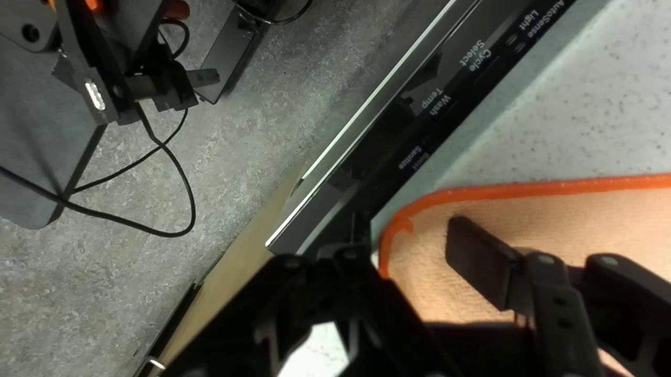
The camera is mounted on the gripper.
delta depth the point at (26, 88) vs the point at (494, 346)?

around 17.8 cm

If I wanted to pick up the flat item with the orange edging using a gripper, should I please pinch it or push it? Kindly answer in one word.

Pinch

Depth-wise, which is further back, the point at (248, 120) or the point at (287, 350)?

the point at (248, 120)

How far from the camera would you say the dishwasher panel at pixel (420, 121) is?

around 21.7 cm

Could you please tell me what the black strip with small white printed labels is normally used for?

It is normally used to choose the settings of a dishwasher.

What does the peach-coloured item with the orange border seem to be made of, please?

Woven fabric

